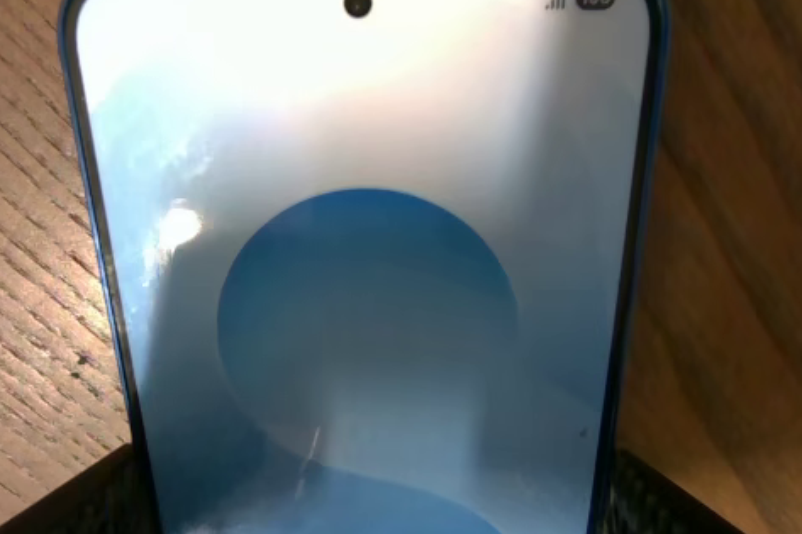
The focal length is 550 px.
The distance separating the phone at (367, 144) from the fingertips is 2 in.
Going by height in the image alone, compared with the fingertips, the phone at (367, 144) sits higher.
